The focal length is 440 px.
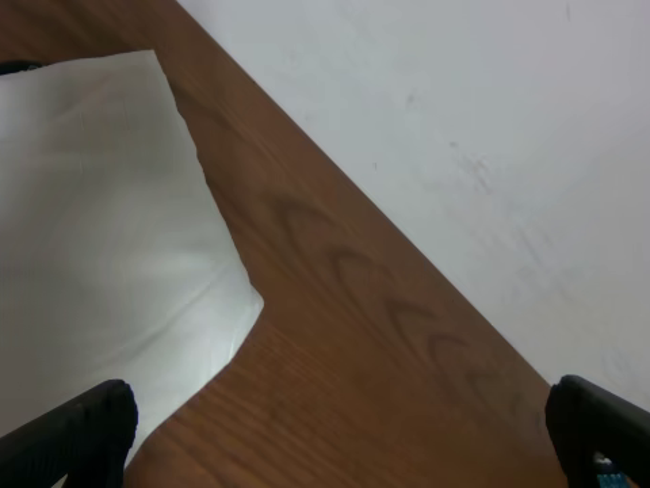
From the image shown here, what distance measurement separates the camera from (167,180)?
0.764ft

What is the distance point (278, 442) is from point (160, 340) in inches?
9.09

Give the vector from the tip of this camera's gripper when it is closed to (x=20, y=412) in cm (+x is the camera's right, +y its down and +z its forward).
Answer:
(-12.9, 3.6, 9.0)

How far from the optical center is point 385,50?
395mm

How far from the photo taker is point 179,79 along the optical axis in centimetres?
41.6

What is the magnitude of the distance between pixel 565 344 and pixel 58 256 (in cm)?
71.7

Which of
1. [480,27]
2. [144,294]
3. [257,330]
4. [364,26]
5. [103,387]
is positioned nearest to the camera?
[103,387]

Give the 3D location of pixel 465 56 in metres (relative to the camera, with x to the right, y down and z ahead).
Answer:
(0.121, -0.162, 0.373)

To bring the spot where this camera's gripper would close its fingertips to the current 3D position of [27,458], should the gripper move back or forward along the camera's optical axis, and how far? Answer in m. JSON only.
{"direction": "back", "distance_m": 0.030}

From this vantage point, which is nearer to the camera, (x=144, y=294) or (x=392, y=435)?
(x=144, y=294)

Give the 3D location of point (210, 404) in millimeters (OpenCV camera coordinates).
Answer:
(-97, 136, 375)

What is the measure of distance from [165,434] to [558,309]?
537 mm

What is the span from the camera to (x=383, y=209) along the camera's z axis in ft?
1.88

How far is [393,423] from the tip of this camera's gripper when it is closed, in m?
0.47

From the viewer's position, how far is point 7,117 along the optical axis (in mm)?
200

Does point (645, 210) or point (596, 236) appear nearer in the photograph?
point (645, 210)

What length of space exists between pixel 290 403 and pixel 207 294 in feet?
0.72

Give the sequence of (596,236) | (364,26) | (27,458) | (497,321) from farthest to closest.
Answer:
(497,321), (596,236), (364,26), (27,458)

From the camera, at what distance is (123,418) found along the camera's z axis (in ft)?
0.30

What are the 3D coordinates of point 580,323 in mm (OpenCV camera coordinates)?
(373, 116, 624)

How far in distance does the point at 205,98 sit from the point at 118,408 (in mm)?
389

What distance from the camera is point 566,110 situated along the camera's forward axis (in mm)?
378

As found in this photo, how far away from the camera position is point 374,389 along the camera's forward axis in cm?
50.7

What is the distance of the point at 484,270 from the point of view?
602 mm

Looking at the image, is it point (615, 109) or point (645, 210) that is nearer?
point (615, 109)

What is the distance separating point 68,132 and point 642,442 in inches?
9.31

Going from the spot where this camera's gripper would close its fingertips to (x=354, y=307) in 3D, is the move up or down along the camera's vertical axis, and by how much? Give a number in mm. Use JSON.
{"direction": "down", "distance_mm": 39}
